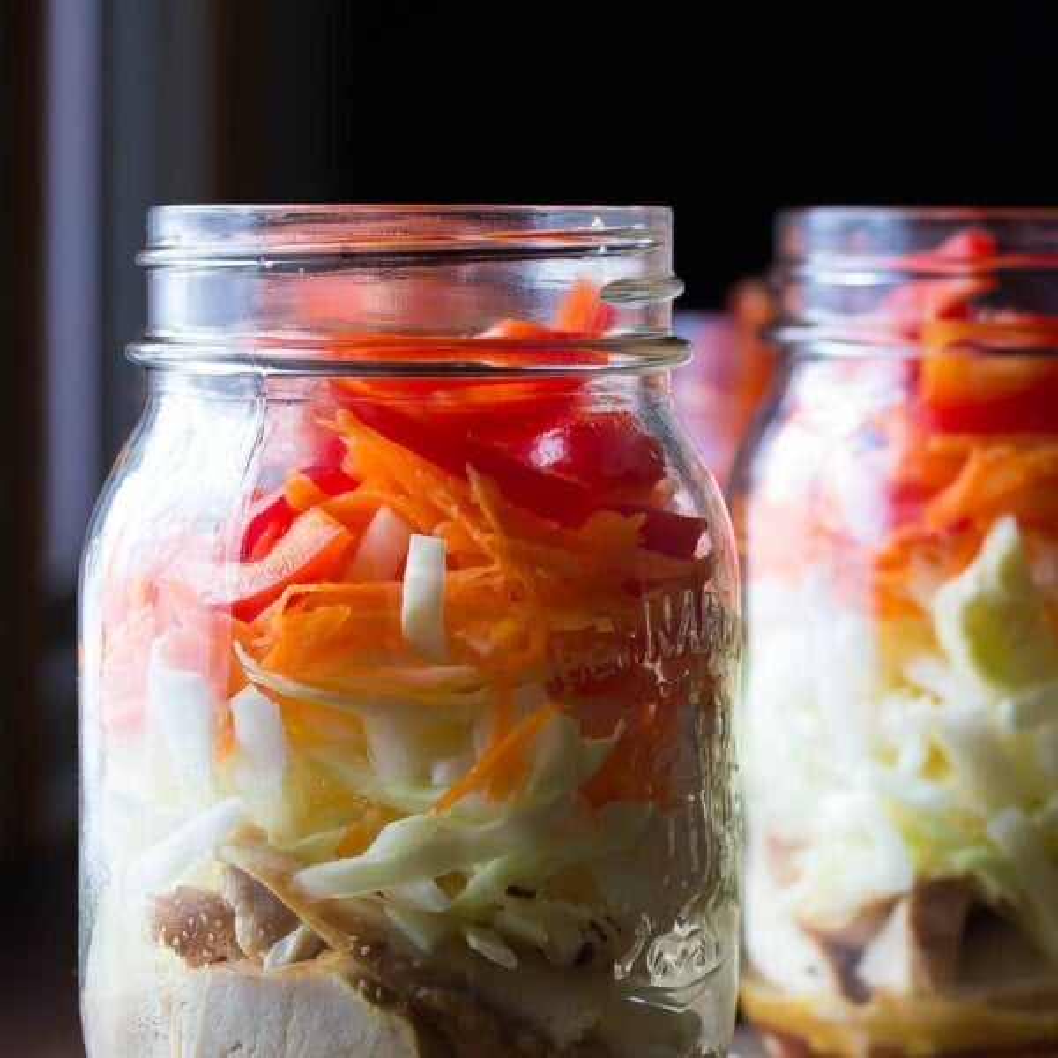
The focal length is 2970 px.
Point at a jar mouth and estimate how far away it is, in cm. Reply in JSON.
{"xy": [417, 357], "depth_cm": 37.9}
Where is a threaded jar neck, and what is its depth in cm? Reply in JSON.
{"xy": [409, 290], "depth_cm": 38.1}
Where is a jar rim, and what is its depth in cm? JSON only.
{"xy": [390, 230], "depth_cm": 37.9}
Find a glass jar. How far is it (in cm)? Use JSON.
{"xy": [406, 649], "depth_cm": 36.6}
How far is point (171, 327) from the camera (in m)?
0.396
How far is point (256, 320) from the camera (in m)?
0.385
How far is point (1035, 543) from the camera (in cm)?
47.2
